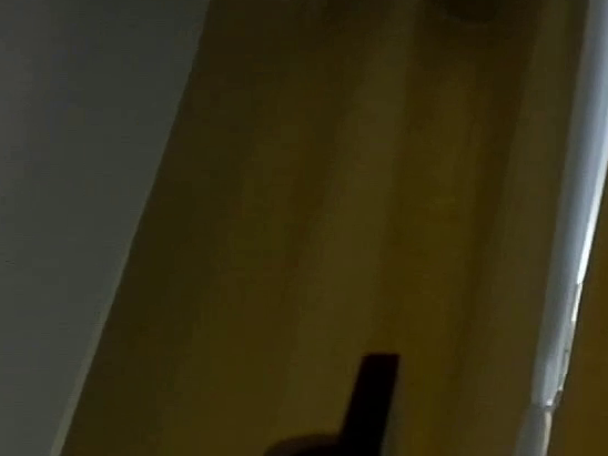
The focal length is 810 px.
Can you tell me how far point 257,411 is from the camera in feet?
3.326

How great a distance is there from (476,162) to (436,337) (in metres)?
0.272

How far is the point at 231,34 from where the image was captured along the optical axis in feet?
4.345

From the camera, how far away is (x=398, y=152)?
116.1cm

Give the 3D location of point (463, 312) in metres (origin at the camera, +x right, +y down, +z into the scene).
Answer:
(0.201, 0.107, 1.018)

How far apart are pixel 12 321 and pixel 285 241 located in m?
0.403

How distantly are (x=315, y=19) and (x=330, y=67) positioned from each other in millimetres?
125

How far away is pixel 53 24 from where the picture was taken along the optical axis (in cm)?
145.4

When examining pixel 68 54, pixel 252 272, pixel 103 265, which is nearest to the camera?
pixel 252 272

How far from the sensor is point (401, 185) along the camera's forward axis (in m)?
1.138

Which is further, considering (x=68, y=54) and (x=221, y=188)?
(x=68, y=54)

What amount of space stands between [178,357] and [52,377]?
0.220 m

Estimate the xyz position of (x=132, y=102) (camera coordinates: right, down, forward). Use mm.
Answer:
(-259, -193, 1372)

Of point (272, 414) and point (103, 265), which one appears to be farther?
point (103, 265)

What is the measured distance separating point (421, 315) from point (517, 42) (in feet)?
1.404

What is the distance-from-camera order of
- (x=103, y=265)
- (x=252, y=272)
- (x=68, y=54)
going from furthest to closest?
(x=68, y=54) → (x=103, y=265) → (x=252, y=272)

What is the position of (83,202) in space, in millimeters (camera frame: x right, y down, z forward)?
(-317, -34, 1301)

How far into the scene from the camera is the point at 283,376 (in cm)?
102.0

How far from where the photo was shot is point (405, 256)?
3.560ft

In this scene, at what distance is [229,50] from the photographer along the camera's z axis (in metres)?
1.310

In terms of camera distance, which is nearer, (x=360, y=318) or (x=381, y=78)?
(x=360, y=318)

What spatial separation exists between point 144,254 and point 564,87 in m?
0.614

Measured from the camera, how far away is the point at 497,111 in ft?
3.723
